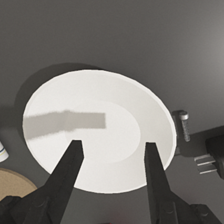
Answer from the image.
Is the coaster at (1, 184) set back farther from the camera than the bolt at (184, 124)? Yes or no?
Yes.
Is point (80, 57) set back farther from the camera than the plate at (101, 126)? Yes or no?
No.
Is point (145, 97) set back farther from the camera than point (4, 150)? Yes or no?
No.
